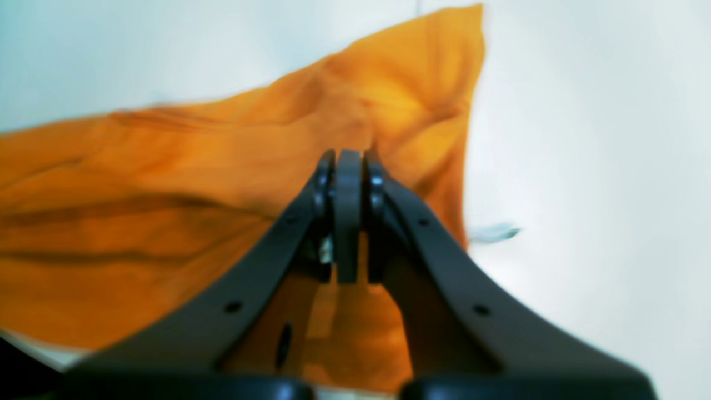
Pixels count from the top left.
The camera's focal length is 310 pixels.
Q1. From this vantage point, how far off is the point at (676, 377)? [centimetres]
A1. Somewhere near 15.4 centimetres.

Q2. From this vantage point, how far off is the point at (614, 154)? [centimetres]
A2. Somewhere near 15.5 centimetres.

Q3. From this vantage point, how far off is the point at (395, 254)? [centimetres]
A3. Somewhere near 8.7 centimetres.

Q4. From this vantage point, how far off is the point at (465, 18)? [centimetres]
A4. Somewhere near 16.6 centimetres.

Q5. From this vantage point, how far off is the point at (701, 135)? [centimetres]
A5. Somewhere near 14.5 centimetres.

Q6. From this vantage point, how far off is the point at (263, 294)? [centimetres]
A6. Somewhere near 6.0 centimetres.

